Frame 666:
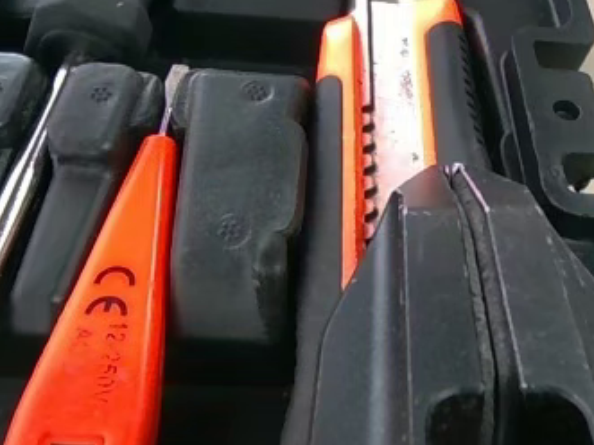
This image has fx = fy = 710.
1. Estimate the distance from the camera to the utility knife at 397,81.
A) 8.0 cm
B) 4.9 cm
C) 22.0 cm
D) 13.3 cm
D)
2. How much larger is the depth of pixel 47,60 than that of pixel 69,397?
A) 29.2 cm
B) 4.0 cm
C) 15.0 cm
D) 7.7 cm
B)
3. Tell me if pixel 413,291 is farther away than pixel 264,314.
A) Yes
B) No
B)
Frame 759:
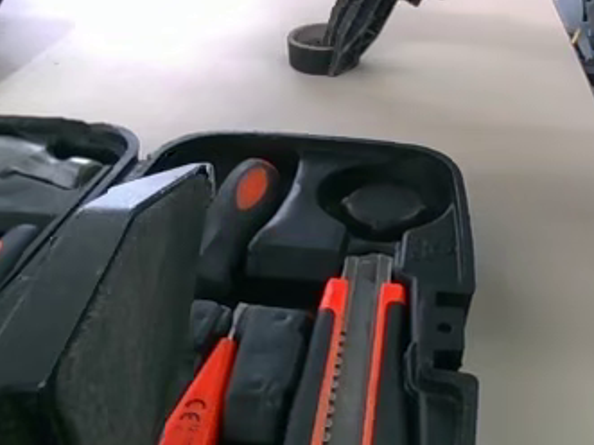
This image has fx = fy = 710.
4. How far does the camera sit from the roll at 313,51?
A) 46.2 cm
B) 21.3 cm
A)
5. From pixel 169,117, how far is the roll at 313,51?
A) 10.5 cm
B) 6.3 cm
A)
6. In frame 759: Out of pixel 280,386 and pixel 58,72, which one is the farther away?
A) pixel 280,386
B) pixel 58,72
B)
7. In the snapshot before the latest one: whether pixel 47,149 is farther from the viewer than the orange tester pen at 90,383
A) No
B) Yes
B)
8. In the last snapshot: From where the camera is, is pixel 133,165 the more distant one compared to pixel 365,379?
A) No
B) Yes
B)
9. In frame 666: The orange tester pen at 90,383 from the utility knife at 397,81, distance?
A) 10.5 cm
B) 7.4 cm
B)
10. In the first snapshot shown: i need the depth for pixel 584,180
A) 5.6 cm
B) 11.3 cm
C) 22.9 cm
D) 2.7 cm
B)
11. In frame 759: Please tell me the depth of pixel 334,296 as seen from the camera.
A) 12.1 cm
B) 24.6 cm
B)
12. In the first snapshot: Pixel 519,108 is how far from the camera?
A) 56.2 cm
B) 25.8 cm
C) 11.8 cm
C)
